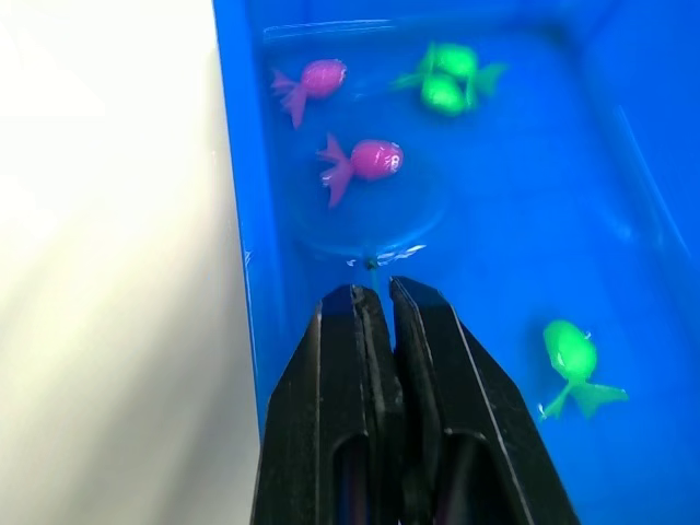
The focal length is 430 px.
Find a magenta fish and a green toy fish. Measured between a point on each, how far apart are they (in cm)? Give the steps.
Magenta fish: pixel (324, 76), depth ≈ 20.0 cm
Green toy fish: pixel (455, 60), depth ≈ 20.8 cm
Gap in the image plane ≈ 6.5 cm
Depth gap = 20.8 − 20.0 = 0.8 cm
Total distance = √(gap in the image plane² + depth gap²) = √(6.5² + 0.8²) = 6.5 cm
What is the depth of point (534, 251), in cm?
18.8
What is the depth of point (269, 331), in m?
0.104
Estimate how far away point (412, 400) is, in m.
0.066
